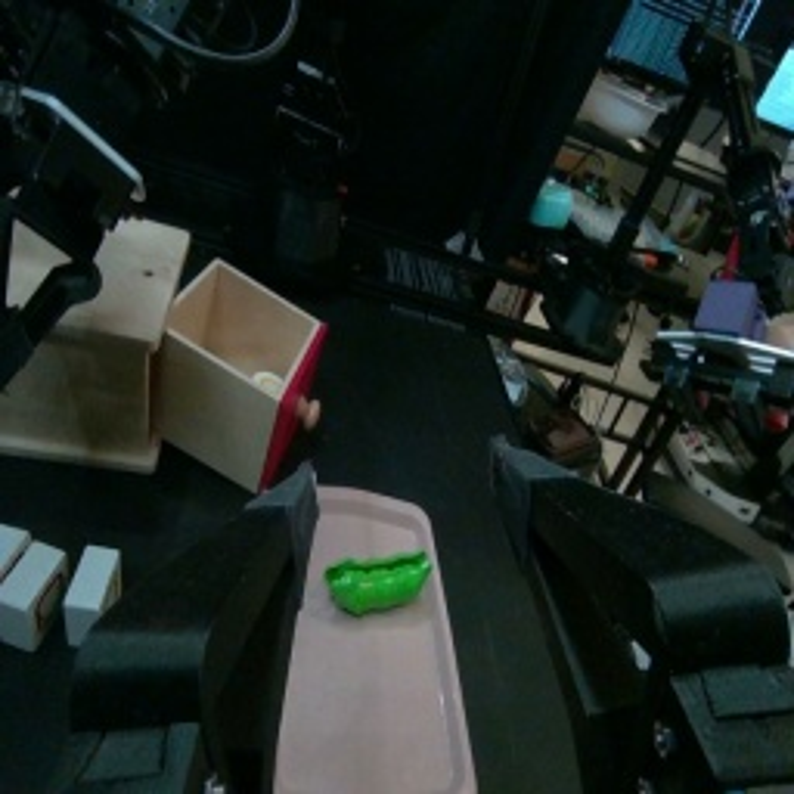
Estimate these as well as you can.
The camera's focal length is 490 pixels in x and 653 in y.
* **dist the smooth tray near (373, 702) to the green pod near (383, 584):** 6.6 centimetres
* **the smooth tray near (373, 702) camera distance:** 36.1 centimetres
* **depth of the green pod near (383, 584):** 39.3 centimetres
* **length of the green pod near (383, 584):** 7.8 centimetres
